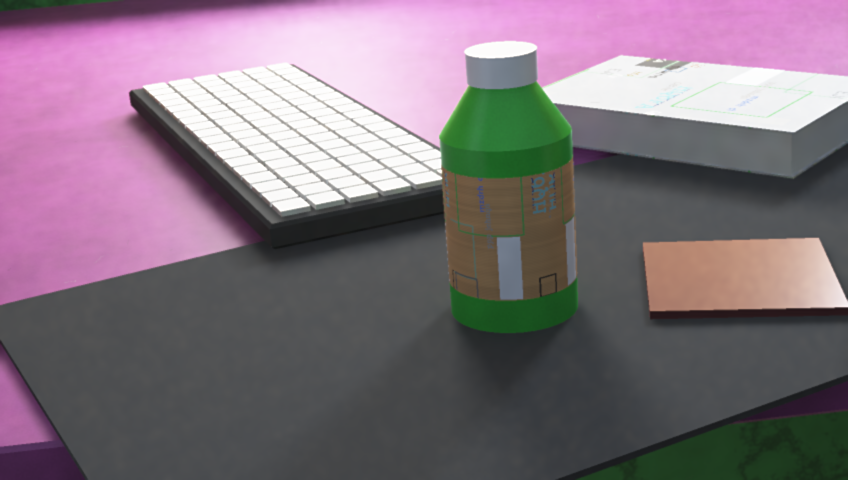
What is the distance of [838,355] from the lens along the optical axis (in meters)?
0.528

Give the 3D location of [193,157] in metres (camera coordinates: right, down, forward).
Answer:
(-0.142, -0.051, 0.823)

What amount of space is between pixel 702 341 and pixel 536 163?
100mm

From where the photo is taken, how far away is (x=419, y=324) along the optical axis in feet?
1.922

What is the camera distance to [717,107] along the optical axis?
78.2cm

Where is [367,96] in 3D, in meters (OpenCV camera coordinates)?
(-0.042, -0.106, 0.991)

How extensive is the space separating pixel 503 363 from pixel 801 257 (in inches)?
6.47

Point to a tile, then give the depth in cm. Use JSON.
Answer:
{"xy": [741, 279], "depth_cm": 59.7}

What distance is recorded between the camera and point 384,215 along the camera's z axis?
2.315 ft

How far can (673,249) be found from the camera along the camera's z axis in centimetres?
63.7

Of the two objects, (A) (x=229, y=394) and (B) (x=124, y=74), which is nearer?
(A) (x=229, y=394)

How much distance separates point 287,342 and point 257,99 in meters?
0.377

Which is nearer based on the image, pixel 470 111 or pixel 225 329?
pixel 470 111

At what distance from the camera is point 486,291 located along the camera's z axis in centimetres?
56.7

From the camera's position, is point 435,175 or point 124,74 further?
point 124,74

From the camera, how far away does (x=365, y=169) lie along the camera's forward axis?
750mm

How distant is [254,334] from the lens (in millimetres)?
589

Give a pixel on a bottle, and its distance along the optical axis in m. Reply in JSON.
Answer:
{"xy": [508, 197], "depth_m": 0.549}

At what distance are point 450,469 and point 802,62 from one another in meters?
0.626
